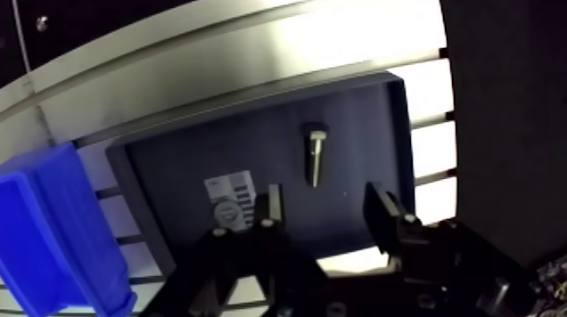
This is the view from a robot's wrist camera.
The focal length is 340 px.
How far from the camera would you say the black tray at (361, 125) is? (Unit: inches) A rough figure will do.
9

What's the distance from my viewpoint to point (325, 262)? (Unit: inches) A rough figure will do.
12

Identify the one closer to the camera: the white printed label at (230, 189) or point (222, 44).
point (222, 44)

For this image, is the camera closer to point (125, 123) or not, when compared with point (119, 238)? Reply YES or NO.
YES

